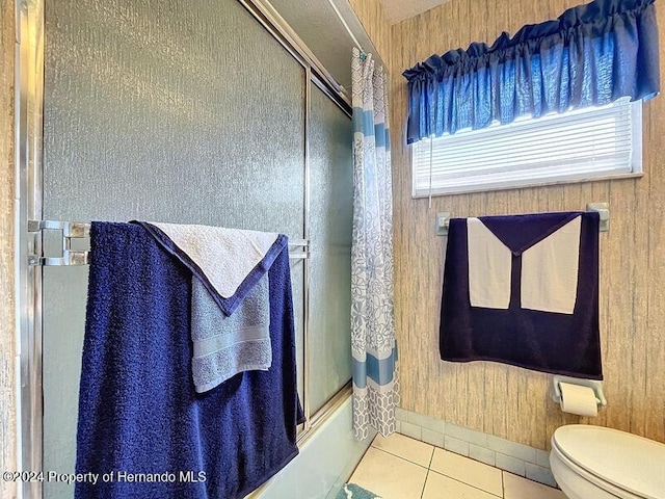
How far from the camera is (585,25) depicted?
1.16 meters

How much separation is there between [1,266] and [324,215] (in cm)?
104

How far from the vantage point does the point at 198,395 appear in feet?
1.99

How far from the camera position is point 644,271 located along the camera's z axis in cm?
113

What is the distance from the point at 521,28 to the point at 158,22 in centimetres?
160

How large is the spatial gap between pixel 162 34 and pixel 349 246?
114 centimetres

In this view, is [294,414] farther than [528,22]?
No

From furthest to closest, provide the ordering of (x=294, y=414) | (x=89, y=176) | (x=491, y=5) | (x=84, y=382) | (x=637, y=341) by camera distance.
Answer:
1. (x=491, y=5)
2. (x=637, y=341)
3. (x=294, y=414)
4. (x=89, y=176)
5. (x=84, y=382)

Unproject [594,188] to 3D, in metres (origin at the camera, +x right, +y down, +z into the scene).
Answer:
(1.18, -0.27, 1.21)

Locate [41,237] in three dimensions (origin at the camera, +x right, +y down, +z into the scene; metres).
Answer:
(-0.50, -0.02, 0.46)

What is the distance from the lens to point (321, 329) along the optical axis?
50.7 inches

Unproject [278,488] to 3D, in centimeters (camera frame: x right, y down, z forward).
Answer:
(-17, 78, 87)

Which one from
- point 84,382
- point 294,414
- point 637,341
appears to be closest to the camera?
point 84,382

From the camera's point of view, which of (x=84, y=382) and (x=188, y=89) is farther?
(x=188, y=89)

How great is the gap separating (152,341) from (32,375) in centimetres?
17

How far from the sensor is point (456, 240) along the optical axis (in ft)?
4.64

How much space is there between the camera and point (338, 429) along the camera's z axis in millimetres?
1261

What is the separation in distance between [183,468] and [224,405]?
14cm

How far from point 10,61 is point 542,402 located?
2054mm

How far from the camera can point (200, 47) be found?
76 cm

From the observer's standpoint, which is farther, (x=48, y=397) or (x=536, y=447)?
(x=536, y=447)

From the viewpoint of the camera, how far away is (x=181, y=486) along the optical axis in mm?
562

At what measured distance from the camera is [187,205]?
0.72 metres
